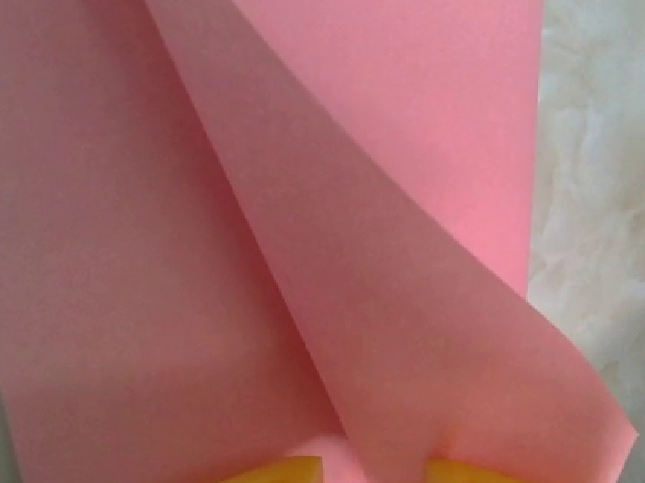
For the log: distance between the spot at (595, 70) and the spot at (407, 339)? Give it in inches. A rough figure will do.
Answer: 3 in.
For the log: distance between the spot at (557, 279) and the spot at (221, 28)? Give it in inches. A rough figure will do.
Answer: 4 in.
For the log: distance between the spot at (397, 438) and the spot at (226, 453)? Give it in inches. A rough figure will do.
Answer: 1 in.
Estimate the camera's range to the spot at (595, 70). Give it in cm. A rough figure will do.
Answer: 12 cm.
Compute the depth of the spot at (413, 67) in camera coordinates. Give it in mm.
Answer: 97 mm.
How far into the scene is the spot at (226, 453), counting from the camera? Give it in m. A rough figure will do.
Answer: 0.09 m.
